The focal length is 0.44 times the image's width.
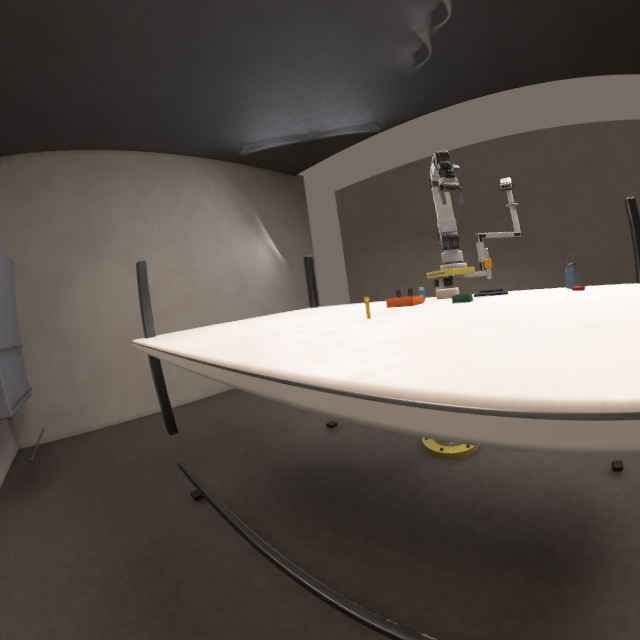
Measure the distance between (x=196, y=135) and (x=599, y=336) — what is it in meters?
3.45

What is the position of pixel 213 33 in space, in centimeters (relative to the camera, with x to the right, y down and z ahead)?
(-74.6, -200.8, 110.5)

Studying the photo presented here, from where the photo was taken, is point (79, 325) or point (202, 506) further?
point (79, 325)

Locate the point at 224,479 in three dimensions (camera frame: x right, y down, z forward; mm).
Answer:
(-557, 930, 1380)

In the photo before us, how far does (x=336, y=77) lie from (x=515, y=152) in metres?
2.77

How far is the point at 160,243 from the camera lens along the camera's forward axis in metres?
2.62

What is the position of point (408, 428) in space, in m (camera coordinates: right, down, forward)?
(0.064, 0.079, 0.185)

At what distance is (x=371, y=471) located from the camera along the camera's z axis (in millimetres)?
1347

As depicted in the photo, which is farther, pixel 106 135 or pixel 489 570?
pixel 106 135

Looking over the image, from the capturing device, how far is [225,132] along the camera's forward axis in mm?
2499

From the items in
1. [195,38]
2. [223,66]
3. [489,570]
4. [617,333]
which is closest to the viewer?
[617,333]

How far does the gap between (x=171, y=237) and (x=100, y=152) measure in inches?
54.59

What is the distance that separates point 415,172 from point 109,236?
14.306ft

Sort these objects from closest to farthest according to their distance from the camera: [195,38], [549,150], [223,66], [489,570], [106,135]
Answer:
[489,570] < [195,38] < [223,66] < [106,135] < [549,150]

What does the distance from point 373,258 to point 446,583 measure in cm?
468.1

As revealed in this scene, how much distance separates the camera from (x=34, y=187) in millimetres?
1495

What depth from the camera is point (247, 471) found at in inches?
57.66

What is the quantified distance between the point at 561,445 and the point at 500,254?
409.6 cm

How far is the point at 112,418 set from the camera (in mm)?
2156

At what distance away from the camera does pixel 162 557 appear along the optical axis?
73.5 centimetres

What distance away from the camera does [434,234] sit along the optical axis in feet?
12.90

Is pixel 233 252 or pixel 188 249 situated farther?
pixel 233 252

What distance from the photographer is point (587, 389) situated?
11.1 centimetres
